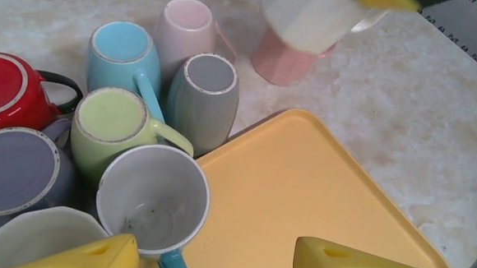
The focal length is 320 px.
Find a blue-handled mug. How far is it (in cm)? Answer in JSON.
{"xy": [123, 60], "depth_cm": 29.6}
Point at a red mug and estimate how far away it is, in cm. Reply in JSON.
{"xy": [1, 94], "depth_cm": 27.5}
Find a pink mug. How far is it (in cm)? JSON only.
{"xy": [185, 31], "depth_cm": 33.3}
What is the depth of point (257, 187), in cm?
36.5
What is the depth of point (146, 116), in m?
0.270
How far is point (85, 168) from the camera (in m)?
0.280
